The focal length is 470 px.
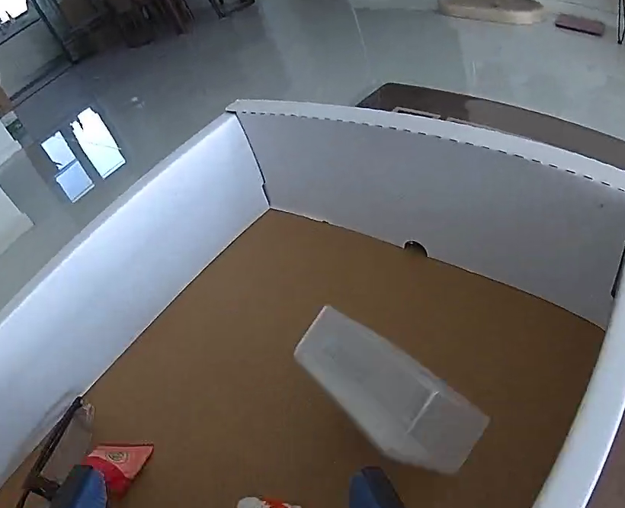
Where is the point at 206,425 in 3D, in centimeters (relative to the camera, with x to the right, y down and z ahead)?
(-6.1, 10.0, 25.6)

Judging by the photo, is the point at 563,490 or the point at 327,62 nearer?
the point at 563,490

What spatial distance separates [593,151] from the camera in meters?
0.368

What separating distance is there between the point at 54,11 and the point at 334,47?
393.7 centimetres

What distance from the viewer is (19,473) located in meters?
0.259

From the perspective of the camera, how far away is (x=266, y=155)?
35.1 cm

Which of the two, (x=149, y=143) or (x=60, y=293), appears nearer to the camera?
(x=60, y=293)

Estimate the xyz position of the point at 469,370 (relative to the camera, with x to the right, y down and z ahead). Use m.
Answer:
(0.087, 0.059, 0.242)

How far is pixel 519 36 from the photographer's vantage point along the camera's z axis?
2.020 m

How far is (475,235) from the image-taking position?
268mm

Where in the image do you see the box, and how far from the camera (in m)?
(443, 174), 0.255 m

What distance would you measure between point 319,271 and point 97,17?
5030 mm

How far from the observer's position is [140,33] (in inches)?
150.90

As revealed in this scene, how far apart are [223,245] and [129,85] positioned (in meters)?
2.994

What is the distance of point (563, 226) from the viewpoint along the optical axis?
0.718ft

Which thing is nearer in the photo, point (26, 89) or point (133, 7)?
point (133, 7)

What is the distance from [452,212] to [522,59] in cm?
198.2

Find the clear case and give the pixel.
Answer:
(390, 395)

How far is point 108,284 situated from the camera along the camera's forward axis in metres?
0.303
